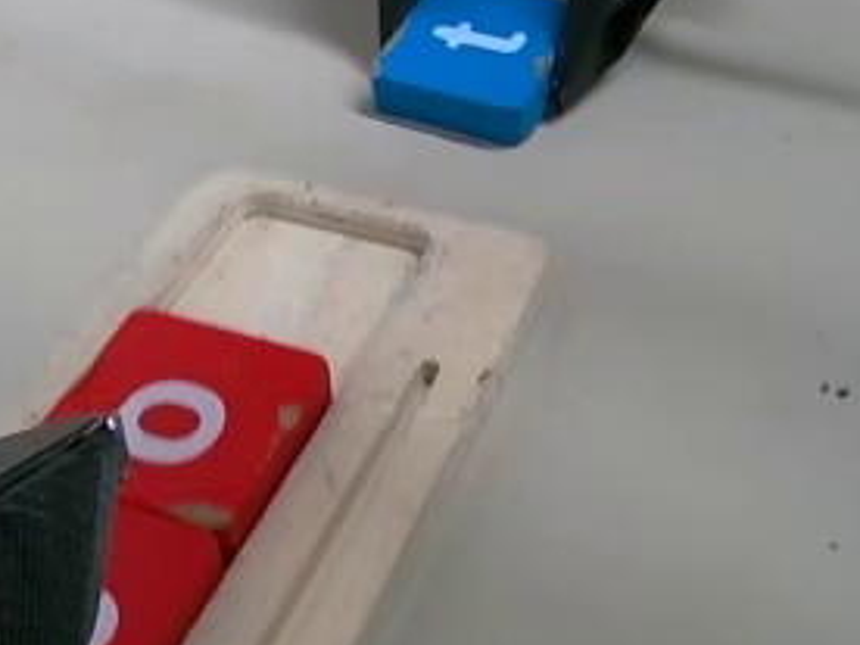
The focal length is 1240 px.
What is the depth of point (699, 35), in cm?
25.0
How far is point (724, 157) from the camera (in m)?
0.222
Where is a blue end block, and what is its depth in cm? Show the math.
Pixel: (465, 66)
Edges: (393, 40), (548, 75)
Span in pixels = √((548 − 393)² + (75 − 40)²) = 159 px
Physical span ≈ 3.1 cm
Depth = focal length × physical span / span in pixels = 1240 × 3.1 / 159 = 24.2 cm
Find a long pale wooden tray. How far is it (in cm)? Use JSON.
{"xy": [412, 300], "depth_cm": 19.0}
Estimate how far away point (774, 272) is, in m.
0.200
